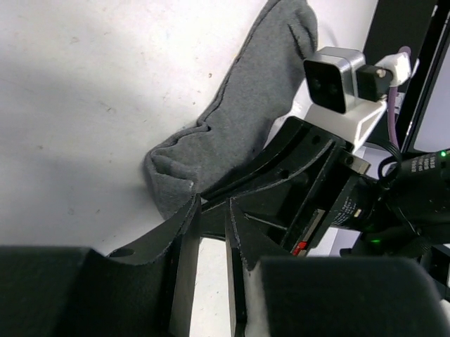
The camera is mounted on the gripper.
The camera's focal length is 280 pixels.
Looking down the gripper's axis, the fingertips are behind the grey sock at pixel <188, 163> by 0.040 meters.
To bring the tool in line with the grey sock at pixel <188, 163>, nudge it left.
